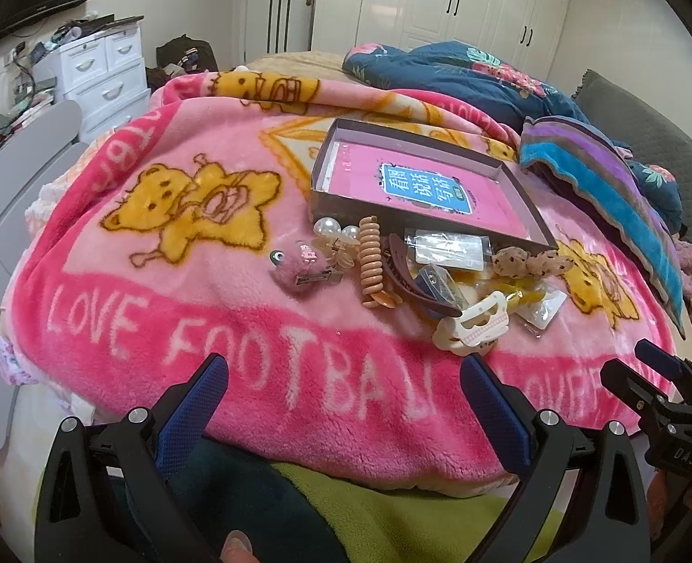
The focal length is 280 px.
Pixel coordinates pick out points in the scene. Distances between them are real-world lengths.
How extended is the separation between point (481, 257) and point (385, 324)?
12.2 centimetres

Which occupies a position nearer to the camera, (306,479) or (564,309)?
(306,479)

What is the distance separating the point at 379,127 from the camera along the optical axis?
40.7 centimetres

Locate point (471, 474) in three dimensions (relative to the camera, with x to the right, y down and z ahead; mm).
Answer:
(99, 152, 168)

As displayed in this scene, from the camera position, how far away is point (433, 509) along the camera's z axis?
0.573 ft

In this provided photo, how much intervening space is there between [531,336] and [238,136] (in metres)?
0.480

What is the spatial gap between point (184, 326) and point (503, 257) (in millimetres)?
286

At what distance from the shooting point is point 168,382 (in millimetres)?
163

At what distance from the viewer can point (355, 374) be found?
0.193 metres

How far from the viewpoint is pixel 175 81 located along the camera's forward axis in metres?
0.362

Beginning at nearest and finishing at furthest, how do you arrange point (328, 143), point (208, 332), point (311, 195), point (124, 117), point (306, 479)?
point (306, 479), point (208, 332), point (311, 195), point (328, 143), point (124, 117)

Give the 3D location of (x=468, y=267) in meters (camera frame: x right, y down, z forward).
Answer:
(0.119, -0.013, 0.255)

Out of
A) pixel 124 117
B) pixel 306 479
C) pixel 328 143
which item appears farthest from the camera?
pixel 124 117

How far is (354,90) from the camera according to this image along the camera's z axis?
0.465 meters

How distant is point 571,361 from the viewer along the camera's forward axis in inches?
8.63

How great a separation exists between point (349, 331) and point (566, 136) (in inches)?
21.37

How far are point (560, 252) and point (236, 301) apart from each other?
436 millimetres

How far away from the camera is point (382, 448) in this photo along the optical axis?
17.1 centimetres

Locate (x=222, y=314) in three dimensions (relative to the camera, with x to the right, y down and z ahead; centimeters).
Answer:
(-9.6, 2.6, 20.5)

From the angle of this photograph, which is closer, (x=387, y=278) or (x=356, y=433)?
(x=356, y=433)

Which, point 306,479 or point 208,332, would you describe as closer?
point 306,479

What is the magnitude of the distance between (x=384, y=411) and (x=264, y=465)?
0.309ft

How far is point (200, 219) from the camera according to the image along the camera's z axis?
255mm
